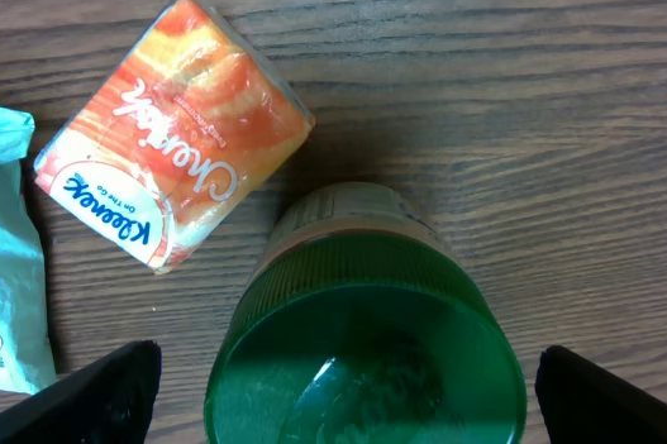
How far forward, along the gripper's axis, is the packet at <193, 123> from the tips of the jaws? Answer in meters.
Still 0.049 m.
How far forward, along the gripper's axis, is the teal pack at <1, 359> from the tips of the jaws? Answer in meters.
Still 0.039 m.
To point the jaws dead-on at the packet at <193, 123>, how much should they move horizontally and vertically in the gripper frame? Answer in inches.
Move 1.8 in to the left and 1.8 in up.
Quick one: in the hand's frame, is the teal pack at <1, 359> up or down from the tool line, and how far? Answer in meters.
The gripper should go 0.038 m down.
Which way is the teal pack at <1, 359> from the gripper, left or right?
Confirmed: left.
